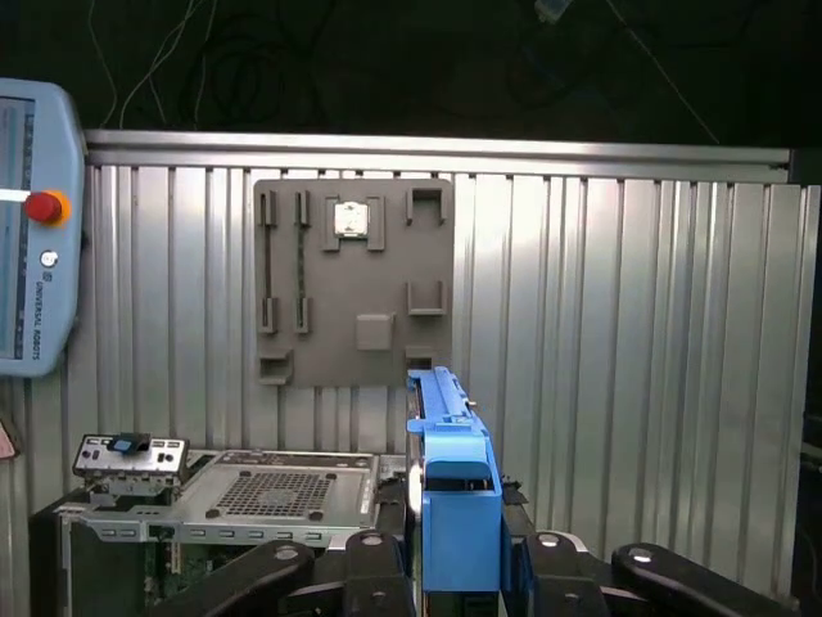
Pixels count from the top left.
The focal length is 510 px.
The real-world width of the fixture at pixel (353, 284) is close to 8.0 inches.
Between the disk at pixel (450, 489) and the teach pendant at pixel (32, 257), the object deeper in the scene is the teach pendant.
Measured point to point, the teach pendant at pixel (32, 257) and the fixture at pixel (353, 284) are 12.6 inches apart.
